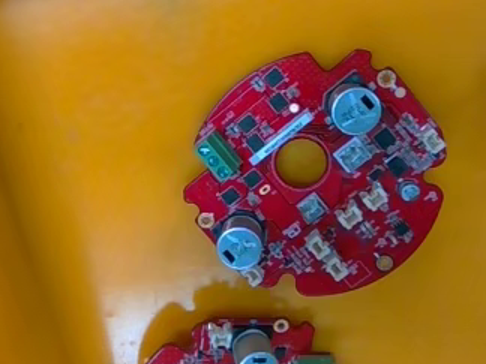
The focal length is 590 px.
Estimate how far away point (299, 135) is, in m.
0.215
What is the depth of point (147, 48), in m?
0.211
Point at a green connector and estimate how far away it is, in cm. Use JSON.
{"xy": [215, 152], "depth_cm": 20.5}
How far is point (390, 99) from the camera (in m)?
0.208
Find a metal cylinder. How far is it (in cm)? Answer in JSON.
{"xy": [252, 355], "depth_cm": 22.4}
